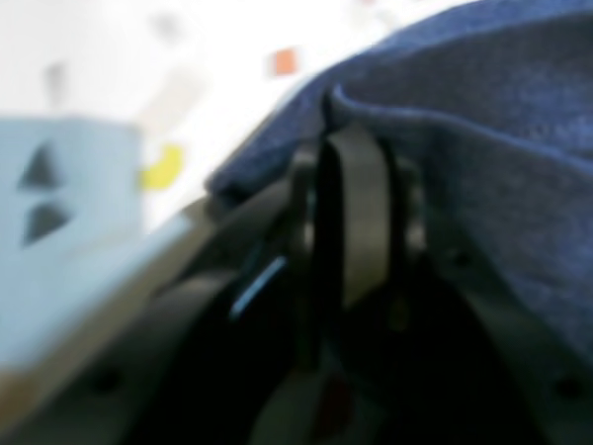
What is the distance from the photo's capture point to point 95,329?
117mm

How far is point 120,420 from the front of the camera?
0.199 ft

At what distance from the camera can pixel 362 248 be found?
0.308ft

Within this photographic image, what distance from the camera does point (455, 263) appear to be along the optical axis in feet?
0.283

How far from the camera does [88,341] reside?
4.56 inches

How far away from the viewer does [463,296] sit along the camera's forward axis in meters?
0.078

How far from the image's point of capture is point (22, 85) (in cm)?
12.2

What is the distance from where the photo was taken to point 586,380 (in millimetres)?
63
